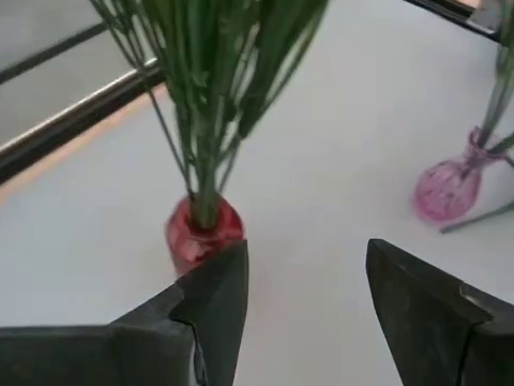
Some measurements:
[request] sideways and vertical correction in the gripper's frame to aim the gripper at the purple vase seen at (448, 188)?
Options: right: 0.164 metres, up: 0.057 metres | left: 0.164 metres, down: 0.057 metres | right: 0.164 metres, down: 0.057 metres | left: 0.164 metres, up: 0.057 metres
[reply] right: 0.164 metres, down: 0.057 metres
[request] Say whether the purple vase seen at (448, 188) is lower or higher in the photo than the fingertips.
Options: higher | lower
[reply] higher
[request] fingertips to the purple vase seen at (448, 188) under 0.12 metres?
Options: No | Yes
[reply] No
